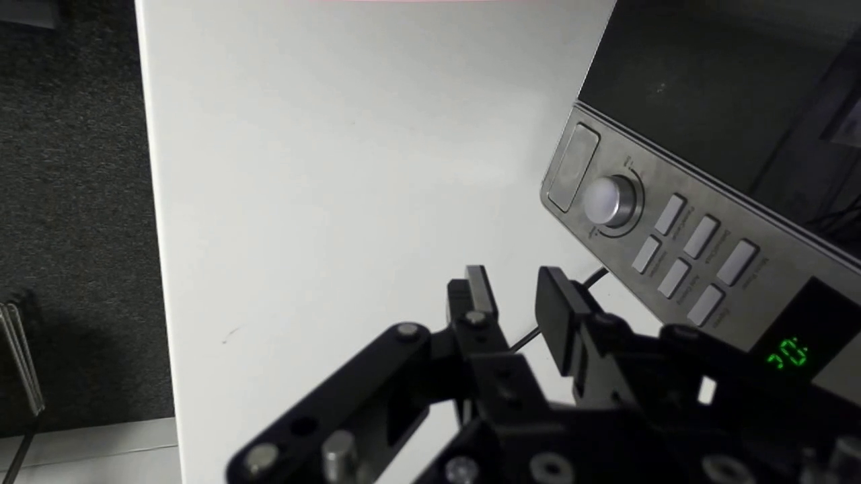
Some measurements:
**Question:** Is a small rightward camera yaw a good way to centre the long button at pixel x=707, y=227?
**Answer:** yes

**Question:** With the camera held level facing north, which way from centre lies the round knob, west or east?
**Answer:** east

